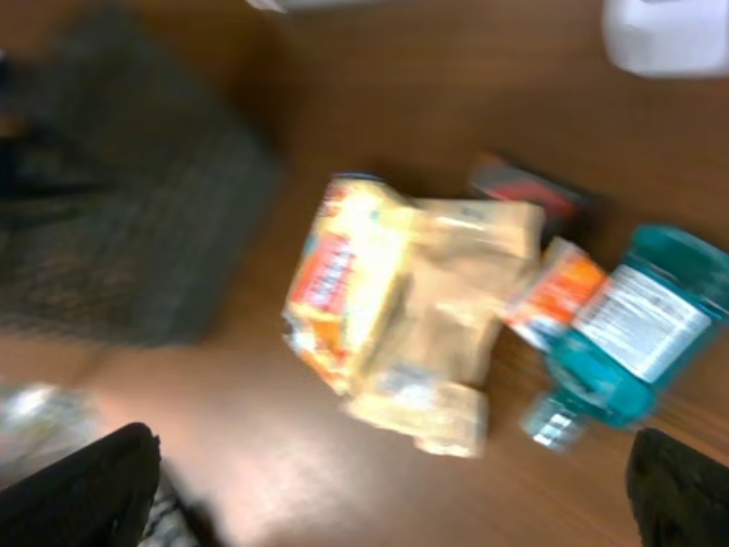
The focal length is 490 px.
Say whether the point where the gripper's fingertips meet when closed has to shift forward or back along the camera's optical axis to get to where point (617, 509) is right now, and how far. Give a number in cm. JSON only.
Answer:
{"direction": "forward", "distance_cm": 22.5}

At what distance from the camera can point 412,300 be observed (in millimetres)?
469

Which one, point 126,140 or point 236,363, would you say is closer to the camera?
point 126,140

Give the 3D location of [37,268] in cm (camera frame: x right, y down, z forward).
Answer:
(-36.0, -0.6, 55.9)

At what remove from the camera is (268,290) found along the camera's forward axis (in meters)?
0.67

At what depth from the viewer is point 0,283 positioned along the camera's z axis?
53.8 cm

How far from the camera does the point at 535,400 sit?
38.1 cm

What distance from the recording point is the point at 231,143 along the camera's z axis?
676mm

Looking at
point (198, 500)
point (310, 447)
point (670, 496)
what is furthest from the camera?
point (198, 500)

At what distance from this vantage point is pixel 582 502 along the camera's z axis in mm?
335

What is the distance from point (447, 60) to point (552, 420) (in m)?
0.45

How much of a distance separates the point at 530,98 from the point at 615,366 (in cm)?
29.8

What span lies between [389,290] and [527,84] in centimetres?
25.8

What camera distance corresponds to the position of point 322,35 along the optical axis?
2.726 ft

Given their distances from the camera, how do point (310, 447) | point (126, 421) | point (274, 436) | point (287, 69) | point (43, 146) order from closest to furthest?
1. point (43, 146)
2. point (310, 447)
3. point (274, 436)
4. point (126, 421)
5. point (287, 69)

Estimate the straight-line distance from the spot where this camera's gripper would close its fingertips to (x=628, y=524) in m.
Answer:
0.31

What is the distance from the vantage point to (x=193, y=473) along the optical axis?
63.1 cm

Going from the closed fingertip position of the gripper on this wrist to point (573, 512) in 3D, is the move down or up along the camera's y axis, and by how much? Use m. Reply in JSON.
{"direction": "down", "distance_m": 0.133}

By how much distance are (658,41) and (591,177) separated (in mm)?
114

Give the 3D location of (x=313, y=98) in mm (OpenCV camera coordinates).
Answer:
(-78, -274, 773)

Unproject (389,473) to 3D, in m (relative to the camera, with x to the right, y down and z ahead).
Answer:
(0.023, 0.181, 0.445)

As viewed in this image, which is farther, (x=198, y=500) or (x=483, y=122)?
(x=198, y=500)

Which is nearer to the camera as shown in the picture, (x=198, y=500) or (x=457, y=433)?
(x=457, y=433)

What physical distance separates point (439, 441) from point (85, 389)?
0.78m

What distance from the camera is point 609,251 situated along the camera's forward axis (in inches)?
15.14

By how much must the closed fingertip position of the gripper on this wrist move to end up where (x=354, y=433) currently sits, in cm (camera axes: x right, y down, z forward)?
(-1.4, 12.3, 39.2)

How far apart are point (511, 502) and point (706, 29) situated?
38.1cm
